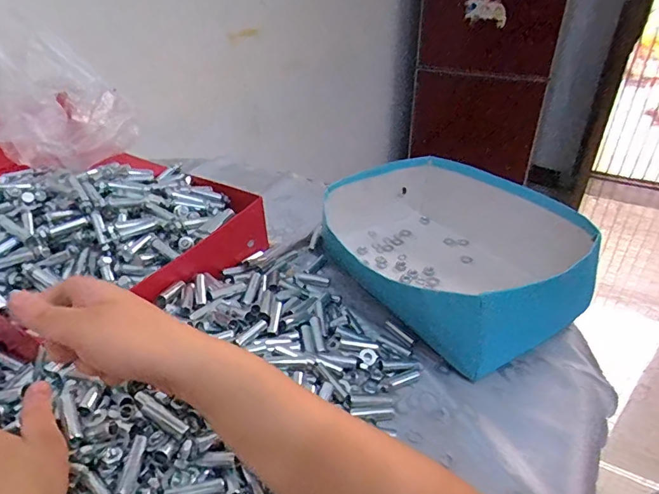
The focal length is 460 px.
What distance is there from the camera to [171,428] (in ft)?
1.106

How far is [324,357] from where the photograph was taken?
43.5 centimetres

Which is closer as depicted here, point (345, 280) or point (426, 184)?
point (345, 280)

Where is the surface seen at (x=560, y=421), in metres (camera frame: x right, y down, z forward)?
(0.204, 0.155, 0.404)

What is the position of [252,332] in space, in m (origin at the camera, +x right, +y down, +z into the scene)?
(-0.073, 0.081, 0.433)

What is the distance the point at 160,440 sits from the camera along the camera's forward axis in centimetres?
33.4

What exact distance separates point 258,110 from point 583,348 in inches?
45.19

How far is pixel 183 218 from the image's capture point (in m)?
0.547

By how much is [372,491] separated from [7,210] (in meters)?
0.486

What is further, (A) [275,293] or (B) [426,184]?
(B) [426,184]

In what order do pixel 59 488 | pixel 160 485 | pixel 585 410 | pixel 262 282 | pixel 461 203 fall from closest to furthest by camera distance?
pixel 59 488 < pixel 160 485 < pixel 585 410 < pixel 262 282 < pixel 461 203

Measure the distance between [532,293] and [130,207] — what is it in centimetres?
44.8

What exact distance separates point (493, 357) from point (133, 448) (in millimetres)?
326

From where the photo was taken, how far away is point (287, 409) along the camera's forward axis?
26.1 centimetres

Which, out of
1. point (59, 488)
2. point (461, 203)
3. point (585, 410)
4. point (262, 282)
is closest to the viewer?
point (59, 488)

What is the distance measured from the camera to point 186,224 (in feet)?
1.741

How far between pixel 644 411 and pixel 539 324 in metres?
1.181

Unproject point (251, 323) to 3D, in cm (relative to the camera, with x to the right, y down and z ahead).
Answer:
(-7.8, 7.7, 45.7)

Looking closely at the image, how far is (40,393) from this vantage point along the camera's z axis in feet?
1.078

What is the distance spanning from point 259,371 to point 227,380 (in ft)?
0.062

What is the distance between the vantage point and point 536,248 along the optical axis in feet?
1.857

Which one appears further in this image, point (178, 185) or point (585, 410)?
point (178, 185)

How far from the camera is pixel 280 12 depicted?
118.3 cm
